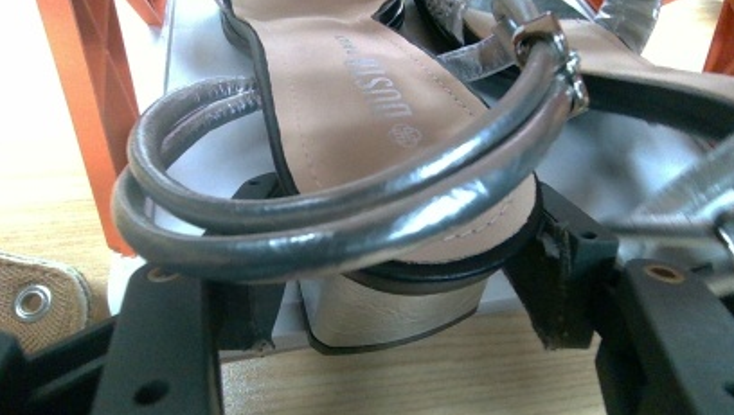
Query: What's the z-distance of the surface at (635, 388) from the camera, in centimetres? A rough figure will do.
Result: 6 centimetres.
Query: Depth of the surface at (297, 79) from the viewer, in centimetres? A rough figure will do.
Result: 9 centimetres.
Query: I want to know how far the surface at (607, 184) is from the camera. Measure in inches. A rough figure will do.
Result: 6 inches.
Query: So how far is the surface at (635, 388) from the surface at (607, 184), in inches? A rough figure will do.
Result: 5 inches.
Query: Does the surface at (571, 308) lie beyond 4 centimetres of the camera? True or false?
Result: True.
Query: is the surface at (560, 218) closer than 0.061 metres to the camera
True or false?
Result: False.
